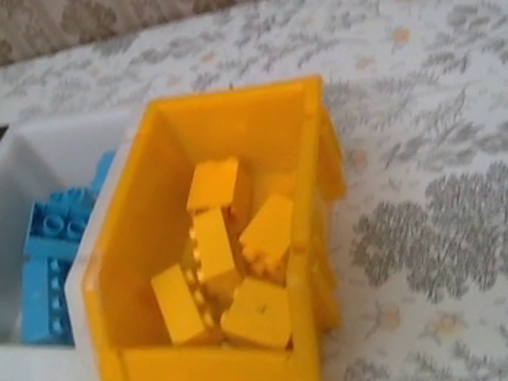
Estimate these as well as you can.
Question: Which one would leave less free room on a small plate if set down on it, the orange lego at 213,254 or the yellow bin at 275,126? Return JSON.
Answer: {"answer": "the yellow bin"}

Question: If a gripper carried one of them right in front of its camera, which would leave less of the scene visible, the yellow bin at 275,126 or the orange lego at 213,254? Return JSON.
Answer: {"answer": "the yellow bin"}

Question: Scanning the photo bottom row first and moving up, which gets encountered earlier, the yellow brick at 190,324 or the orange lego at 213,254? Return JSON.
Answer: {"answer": "the yellow brick"}

